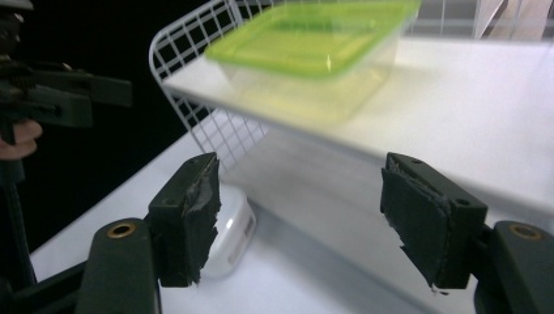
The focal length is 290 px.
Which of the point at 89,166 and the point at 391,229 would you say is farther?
the point at 89,166

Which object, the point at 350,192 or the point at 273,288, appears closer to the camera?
the point at 273,288

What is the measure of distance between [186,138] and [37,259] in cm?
34.2

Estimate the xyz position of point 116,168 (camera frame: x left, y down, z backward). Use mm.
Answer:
(473, 34, -839)

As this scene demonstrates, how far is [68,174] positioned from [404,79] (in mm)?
868

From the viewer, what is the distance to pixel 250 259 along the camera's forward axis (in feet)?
1.236

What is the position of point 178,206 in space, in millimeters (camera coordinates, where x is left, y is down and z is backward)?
(24, 12, -69)

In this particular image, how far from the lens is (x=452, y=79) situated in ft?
0.697

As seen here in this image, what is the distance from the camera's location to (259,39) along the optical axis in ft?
0.843

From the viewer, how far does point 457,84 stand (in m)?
0.207

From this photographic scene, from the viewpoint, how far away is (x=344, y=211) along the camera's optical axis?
37.0 centimetres

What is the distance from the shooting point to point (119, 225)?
2.71 inches

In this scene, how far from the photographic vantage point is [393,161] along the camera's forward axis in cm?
9.5

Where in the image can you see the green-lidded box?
[314, 46]

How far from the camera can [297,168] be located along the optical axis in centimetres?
45.0

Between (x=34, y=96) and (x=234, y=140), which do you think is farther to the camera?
(x=234, y=140)

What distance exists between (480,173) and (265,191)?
1.031 feet
